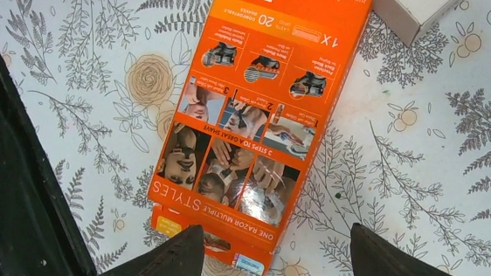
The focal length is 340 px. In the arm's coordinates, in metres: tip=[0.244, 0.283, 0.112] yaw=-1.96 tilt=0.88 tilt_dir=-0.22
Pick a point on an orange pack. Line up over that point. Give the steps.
Orange pack: pixel (274, 56)
Where the gripper would land: (305, 215)
Gap right in the image: about -0.015 m
Gap up in the image: about 0.103 m
Image right, in the arm's axes = (cos(yaw), sin(yaw)) = (cos(-1.96), sin(-1.96)) = (-0.379, -0.925)
Image up, in the arm's axes = (-sin(yaw), cos(yaw)) = (0.925, -0.379)
Move = gap right * image right + gap up * image up = -0.015 * (-0.379, -0.925) + 0.103 * (0.925, -0.379) = (0.101, -0.025) m
Target = tip + move = (0.244, 0.283) + (0.101, -0.025) = (0.345, 0.258) m
Distance to move = sqrt(0.101^2 + (-0.025)^2) = 0.104 m
Lined up before moving (within 0.02 m)? 0.104 >= 0.02, so no
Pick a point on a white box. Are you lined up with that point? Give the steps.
White box: pixel (411, 2)
Where the gripper would land: (305, 215)
Gap right in the image: about 0.066 m
Gap up in the image: about 0.124 m
Image right, in the arm's axes = (cos(yaw), sin(yaw)) = (cos(-1.96), sin(-1.96)) = (-0.379, -0.925)
Image up, in the arm's axes = (-sin(yaw), cos(yaw)) = (0.925, -0.379)
Move = gap right * image right + gap up * image up = 0.066 * (-0.379, -0.925) + 0.124 * (0.925, -0.379) = (0.090, -0.108) m
Target = tip + move = (0.244, 0.283) + (0.090, -0.108) = (0.334, 0.175) m
Distance to move = sqrt(0.090^2 + (-0.108)^2) = 0.141 m
Lined up (within 0.02 m)? 0.141 >= 0.02, so no
